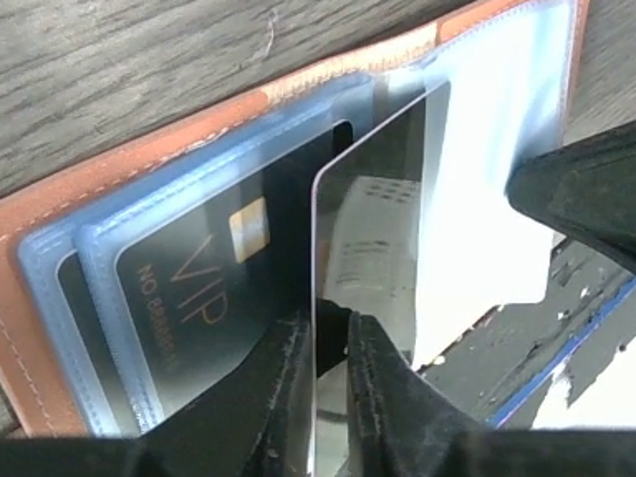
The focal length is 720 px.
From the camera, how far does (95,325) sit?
121mm

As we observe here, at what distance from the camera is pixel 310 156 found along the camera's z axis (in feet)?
0.457

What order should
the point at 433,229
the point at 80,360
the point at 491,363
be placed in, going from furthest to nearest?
the point at 491,363 > the point at 433,229 > the point at 80,360

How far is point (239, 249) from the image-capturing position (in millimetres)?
135

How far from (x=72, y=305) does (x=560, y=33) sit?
13.7 centimetres

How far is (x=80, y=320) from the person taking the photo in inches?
4.68

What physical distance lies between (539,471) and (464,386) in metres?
0.218

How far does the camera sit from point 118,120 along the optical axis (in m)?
0.112

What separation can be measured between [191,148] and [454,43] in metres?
0.068

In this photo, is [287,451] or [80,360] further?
[80,360]

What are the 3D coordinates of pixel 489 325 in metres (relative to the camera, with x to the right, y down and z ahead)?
(0.057, 0.029, 0.237)

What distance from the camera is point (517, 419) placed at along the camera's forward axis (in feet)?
0.933

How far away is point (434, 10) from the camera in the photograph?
6.03 inches

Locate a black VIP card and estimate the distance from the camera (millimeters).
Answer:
(187,302), 131 millimeters

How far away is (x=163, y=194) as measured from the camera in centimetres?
12.0

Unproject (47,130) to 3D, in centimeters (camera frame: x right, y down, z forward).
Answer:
(-3.9, -1.6, 10.5)

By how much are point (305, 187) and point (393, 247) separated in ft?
0.111

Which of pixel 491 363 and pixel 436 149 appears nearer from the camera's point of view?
pixel 436 149
